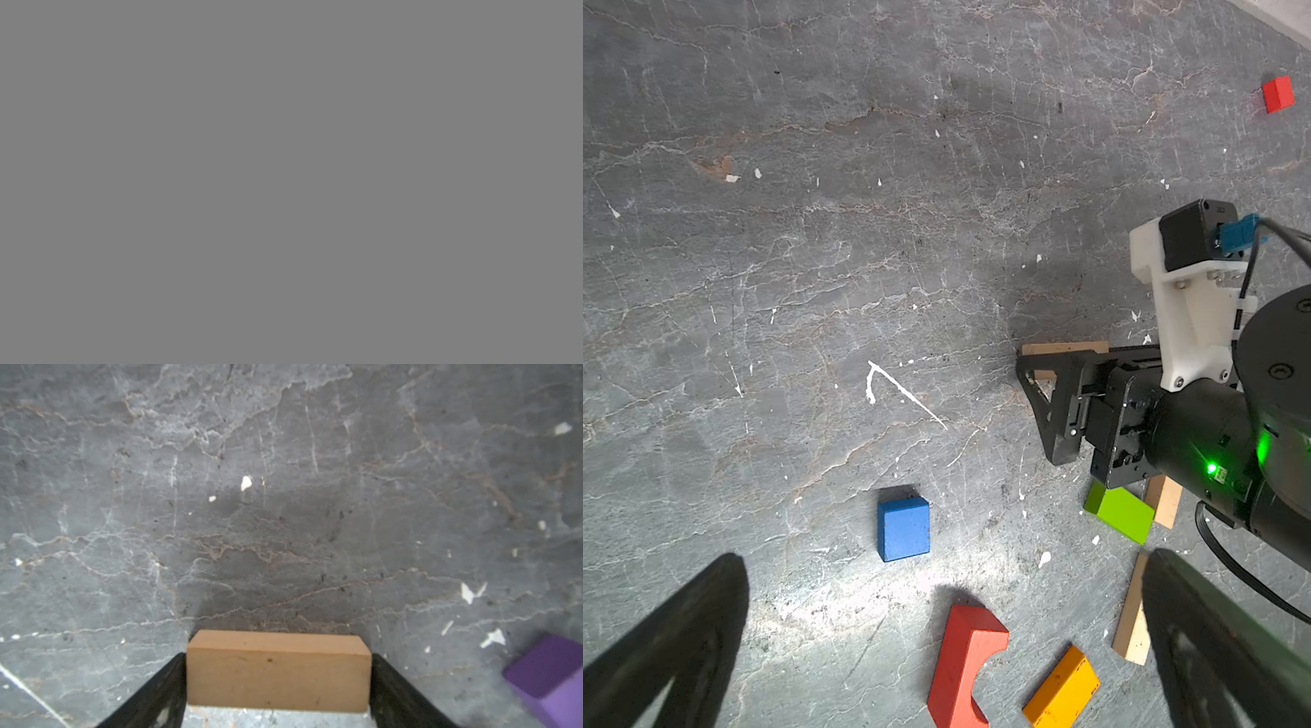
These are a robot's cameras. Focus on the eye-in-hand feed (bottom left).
| viewer distance to the spot at (x=283, y=591) | 94 millimetres |
| the spot at (x=254, y=386) camera distance | 87 millimetres |
| the tan wooden block near (x=277, y=672) camera depth | 82 millimetres |
| line length the spot at (x=283, y=591) to the tan wooden block near (x=277, y=672) | 31 millimetres |
| the spot at (x=496, y=475) depth value | 89 millimetres |
| depth at the spot at (x=319, y=556) | 93 millimetres |
| depth at the spot at (x=356, y=607) | 94 millimetres |
| estimated depth of the spot at (x=175, y=376) | 87 millimetres |
